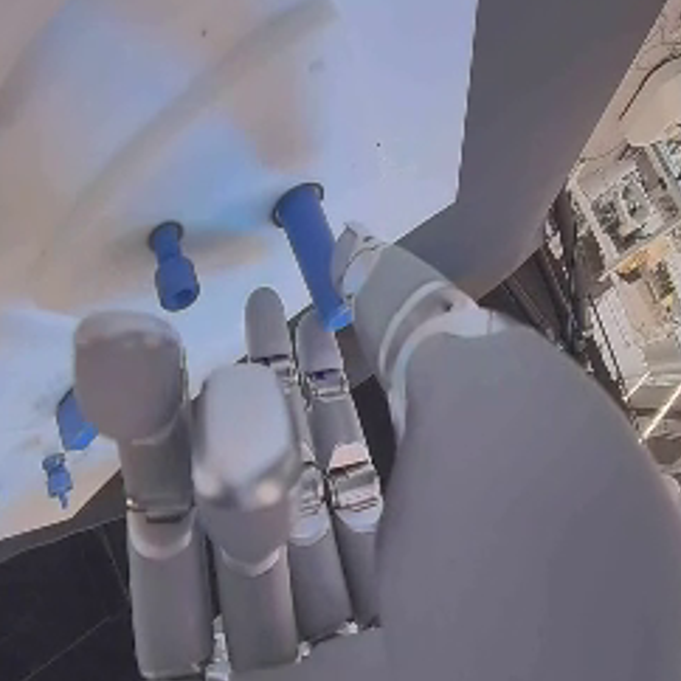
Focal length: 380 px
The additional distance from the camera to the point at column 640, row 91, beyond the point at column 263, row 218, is 1.498 metres.
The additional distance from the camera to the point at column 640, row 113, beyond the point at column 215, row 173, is 1.674 metres.
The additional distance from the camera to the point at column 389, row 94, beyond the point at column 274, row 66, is 0.034 metres.
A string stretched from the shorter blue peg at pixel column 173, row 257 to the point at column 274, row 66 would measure 0.054 metres.
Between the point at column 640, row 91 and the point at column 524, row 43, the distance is 2.507 metres.
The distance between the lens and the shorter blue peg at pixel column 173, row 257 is 0.116 metres.
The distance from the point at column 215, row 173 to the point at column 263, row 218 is 0.034 metres.
